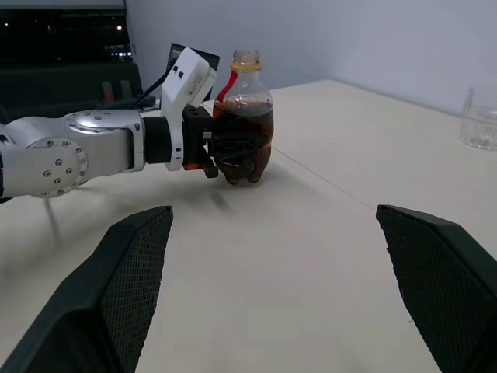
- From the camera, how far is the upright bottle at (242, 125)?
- The upright bottle at (242, 125) sits about 33.3cm away.
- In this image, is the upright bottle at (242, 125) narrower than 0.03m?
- No.
